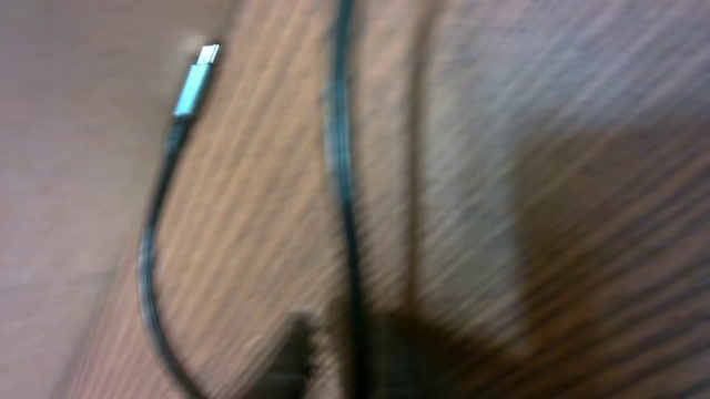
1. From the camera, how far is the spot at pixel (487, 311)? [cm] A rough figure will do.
9 cm from the camera.
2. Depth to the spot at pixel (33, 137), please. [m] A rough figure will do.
That's 0.12 m.
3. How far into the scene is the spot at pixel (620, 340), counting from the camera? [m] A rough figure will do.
I'd say 0.07 m.
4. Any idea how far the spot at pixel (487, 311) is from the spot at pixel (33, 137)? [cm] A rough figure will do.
~15 cm
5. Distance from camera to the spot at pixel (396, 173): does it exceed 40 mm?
Yes
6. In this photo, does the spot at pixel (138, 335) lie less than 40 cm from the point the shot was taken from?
Yes
